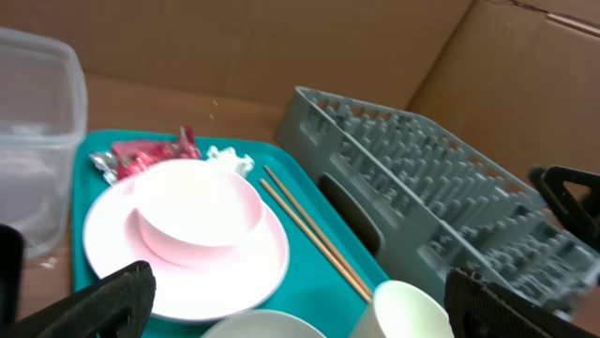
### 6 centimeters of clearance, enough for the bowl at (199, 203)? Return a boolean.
false

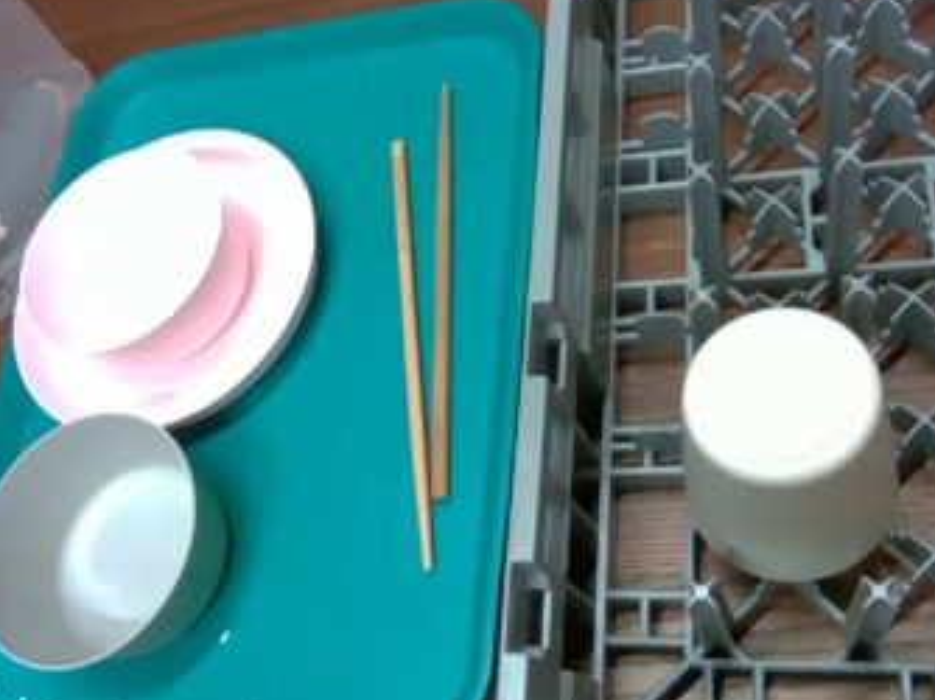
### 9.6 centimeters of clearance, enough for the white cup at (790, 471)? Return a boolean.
true

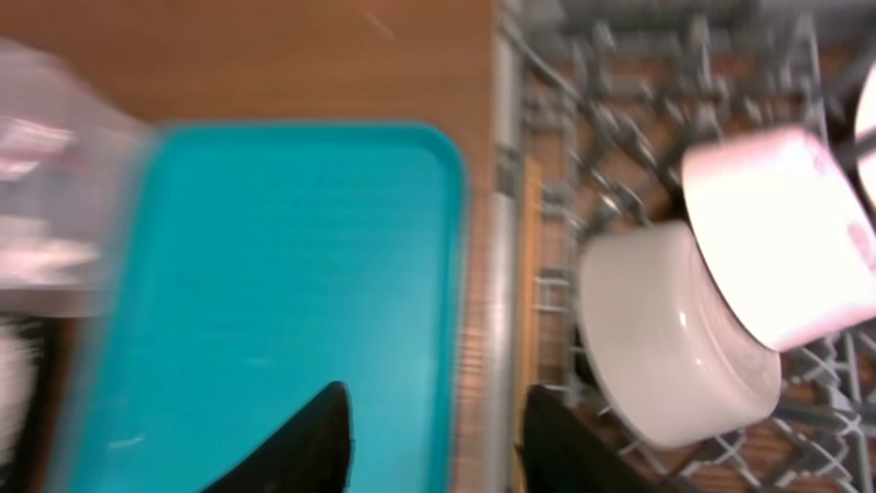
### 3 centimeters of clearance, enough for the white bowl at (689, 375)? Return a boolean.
false

